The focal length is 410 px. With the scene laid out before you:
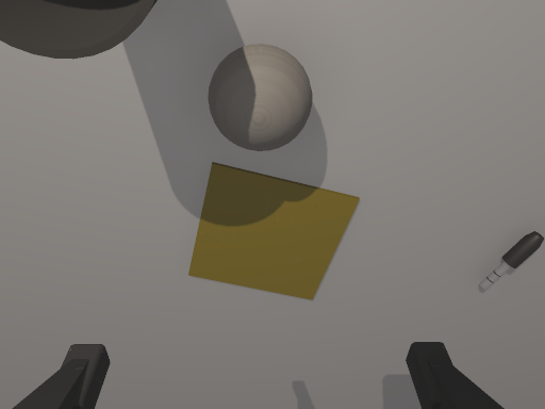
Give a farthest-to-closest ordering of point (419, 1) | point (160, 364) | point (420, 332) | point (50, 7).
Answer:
1. point (160, 364)
2. point (420, 332)
3. point (419, 1)
4. point (50, 7)

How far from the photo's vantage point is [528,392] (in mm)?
425

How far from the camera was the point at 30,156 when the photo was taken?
27.6cm

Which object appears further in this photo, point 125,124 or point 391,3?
point 125,124

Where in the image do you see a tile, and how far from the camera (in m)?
[268, 231], 0.306 m

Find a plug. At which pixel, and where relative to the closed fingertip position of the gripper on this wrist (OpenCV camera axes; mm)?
[515,257], offset (188, -2, 192)

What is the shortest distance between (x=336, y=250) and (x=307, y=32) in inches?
6.47

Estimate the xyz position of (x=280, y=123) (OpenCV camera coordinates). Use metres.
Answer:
(0.004, -0.041, 0.203)

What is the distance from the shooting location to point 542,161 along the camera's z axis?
27.4 centimetres

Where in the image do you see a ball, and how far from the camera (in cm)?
[260,97], 19.5 cm

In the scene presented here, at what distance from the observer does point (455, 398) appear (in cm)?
9.5

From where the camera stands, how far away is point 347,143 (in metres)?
0.27

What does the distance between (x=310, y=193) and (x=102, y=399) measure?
342 mm

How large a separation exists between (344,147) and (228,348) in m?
0.23

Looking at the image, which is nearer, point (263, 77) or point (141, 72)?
point (263, 77)

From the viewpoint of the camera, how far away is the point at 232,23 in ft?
0.75

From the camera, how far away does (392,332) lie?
374 mm

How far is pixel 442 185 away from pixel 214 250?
0.17m

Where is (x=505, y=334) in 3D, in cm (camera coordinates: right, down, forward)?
(21.5, 12.0, 37.4)

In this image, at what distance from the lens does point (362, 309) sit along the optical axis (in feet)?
1.17
